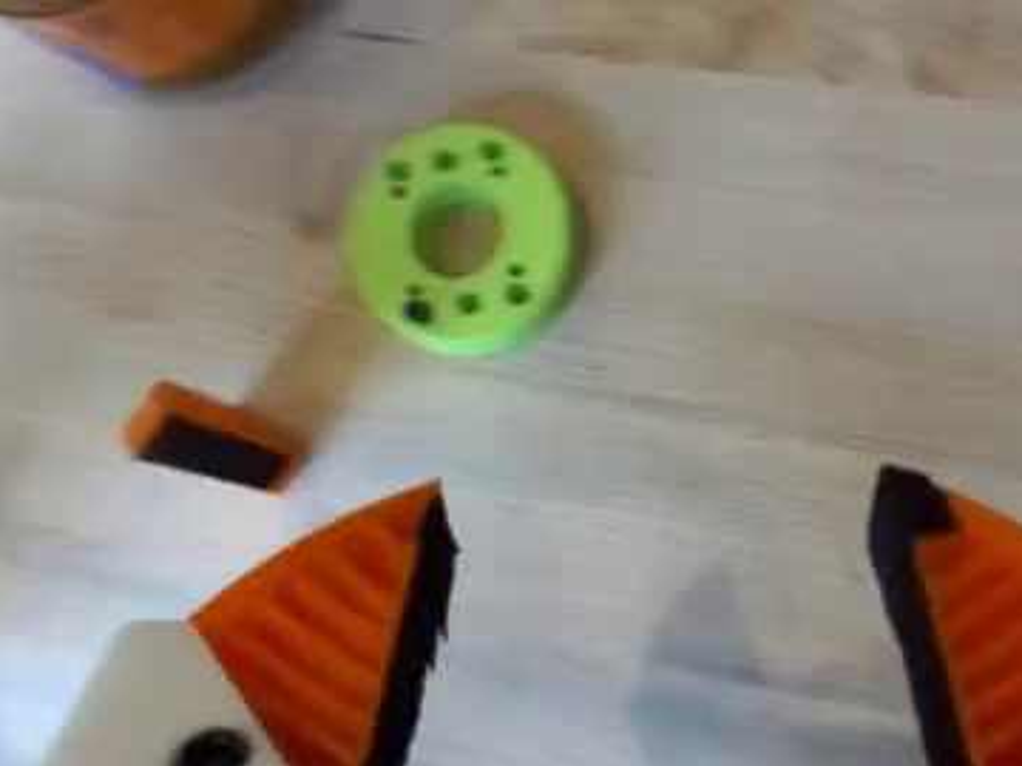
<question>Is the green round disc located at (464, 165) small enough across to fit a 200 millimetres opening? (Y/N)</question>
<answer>Y</answer>
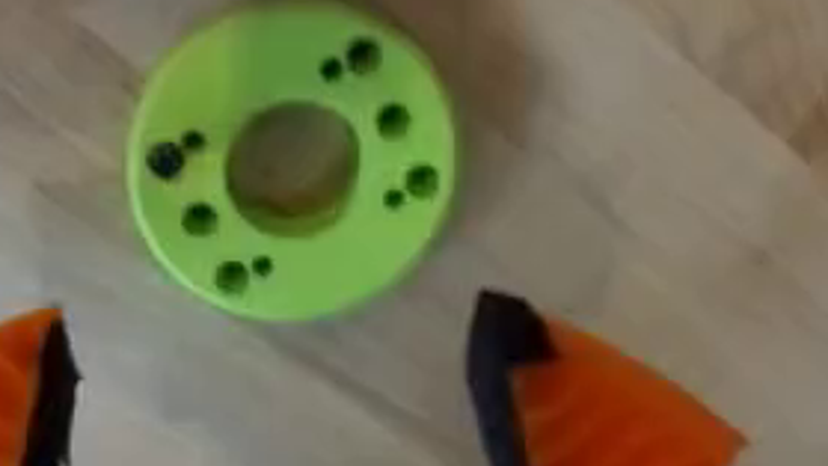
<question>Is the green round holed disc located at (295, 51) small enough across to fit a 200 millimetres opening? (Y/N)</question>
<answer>Y</answer>
